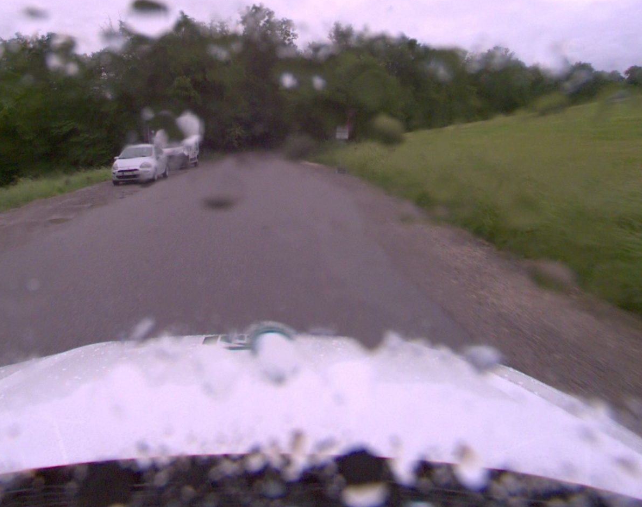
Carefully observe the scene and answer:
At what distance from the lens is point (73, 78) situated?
44.5 m

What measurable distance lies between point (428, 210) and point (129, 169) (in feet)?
37.1

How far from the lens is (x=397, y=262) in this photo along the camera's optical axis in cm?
664

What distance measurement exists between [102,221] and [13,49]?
157 feet

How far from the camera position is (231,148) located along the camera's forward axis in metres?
61.9

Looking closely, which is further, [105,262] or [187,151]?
[187,151]

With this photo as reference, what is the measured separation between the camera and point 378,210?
11846mm

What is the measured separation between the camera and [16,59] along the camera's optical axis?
44.4 m

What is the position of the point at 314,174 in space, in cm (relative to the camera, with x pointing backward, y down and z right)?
(-2102, -307, -32)

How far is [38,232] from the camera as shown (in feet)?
27.2

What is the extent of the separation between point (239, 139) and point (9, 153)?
26.3m

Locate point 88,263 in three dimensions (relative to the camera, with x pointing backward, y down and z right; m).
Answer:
(-6.24, 0.15, -2.86)

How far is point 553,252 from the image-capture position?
24.2 feet

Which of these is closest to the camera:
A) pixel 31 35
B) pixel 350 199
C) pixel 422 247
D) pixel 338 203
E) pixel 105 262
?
pixel 105 262

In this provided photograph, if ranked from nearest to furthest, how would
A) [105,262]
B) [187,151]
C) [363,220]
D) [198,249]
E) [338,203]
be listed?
[105,262]
[198,249]
[363,220]
[338,203]
[187,151]

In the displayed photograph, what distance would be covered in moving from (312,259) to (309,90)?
33672 millimetres

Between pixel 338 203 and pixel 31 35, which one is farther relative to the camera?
pixel 31 35

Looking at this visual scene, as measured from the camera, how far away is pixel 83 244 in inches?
280

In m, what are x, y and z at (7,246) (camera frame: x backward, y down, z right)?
(-7.09, -0.03, -4.51)

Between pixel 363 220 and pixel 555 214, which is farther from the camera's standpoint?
pixel 363 220

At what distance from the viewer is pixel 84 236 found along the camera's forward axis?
787 cm

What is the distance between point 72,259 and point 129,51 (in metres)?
45.8

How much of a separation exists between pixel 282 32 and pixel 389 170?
169 feet
